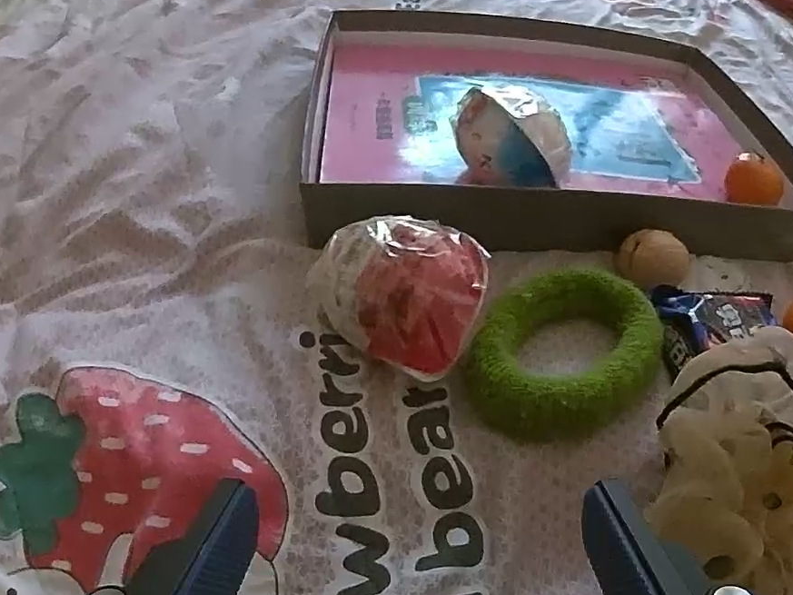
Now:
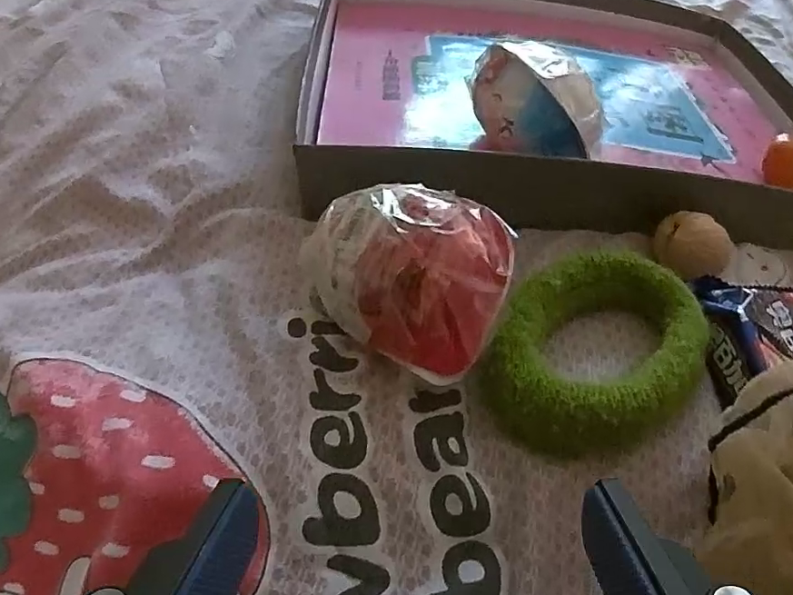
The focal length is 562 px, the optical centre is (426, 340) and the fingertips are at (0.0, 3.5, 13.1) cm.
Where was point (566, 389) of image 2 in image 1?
[532, 382]
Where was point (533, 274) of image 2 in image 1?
[508, 289]
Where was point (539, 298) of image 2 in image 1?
[512, 309]
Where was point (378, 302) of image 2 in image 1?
[374, 315]
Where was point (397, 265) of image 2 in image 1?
[389, 284]
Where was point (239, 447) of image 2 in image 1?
[261, 436]
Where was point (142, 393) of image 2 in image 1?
[177, 395]
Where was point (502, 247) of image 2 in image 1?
[478, 266]
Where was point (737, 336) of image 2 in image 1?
[689, 336]
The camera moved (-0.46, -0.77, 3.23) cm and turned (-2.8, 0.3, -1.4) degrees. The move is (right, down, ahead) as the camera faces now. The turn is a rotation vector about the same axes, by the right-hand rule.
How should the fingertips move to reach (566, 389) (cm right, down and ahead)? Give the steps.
Same point in image 1: (532, 382)
Lens distortion: small
Without the rotation = (532, 382) rotated by (2.8, -0.3, 1.4) degrees = (528, 357)
Shift in x = 528 − 566 = -38 px
Pixels from centre = 528 − 426 = 102 px
Depth = (focal length × move right − pixels from centre × move ahead) ÷ shift = (562 × (-0.46) − 102 × 3.23) ÷ (-38) = (-258.52 − 329.46) ÷ (-38) = -587.98 ÷ (-38) = 15.5 cm
Right of the camera = (x − centre x) × depth ÷ focal length = (566 − 426) × 15.5 ÷ 562 = 3.9 cm
Down from the camera = (y − centre y) × depth ÷ focal length = (389 − 340) × 15.5 ÷ 562 = 1.4 cm
Offset = (right, down, depth) − fingertips = (3.9, 1.4, 15.5) − (0.0, 3.5, 13.1) = (3.9, -2.1, 2.4) cm
Would the fingertips close on that exact spot? no
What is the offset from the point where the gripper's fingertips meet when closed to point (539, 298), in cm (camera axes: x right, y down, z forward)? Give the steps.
Same point in image 1: (512, 309)
Lens distortion: small
Without the rotation = (512, 309) rotated by (2.8, -0.3, 1.4) degrees = (510, 283)
Shift in x = 510 − 539 = -29 px
Pixels from centre = 510 − 426 = 84 px
Depth = (focal length × move right − pixels from centre × move ahead) ÷ shift = (562 × (-0.46) − 84 × 3.23) ÷ (-29) = (-258.52 − 271.32) ÷ (-29) = -529.84 ÷ (-29) = 18.3 cm
Right of the camera = (x − centre x) × depth ÷ focal length = (539 − 426) × 18.3 ÷ 562 = 3.7 cm
Down from the camera = (y − centre y) × depth ÷ focal length = (298 − 340) × 18.3 ÷ 562 = -1.4 cm
Offset = (right, down, depth) − fingertips = (3.7, -1.4, 18.3) − (0.0, 3.5, 13.1) = (3.7, -4.9, 5.2) cm
Would the fingertips close on that exact spot? no
